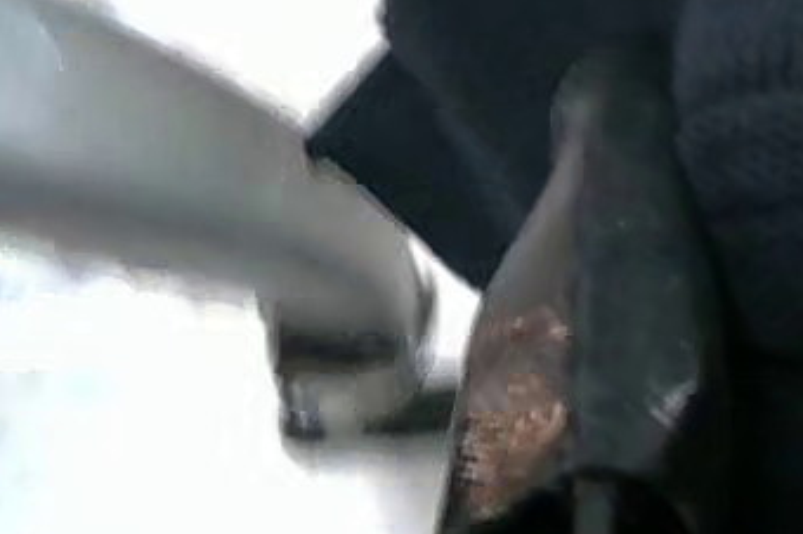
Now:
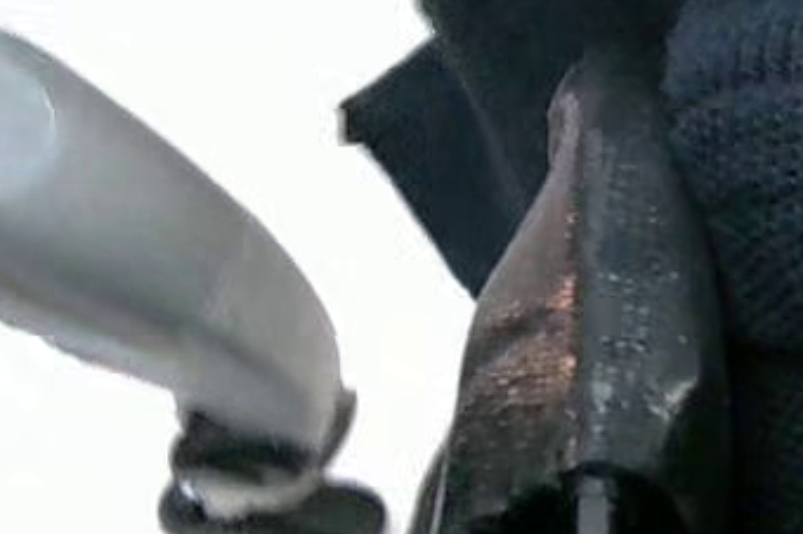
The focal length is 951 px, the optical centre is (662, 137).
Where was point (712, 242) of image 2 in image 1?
on the gripper
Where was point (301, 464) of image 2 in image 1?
[400, 344]
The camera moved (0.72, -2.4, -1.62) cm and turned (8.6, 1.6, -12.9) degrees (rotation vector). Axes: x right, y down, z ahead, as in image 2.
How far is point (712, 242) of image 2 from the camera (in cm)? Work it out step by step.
Match in image 1: it moves with the camera, so can't triangulate
Depth by eye: about 6.4 cm
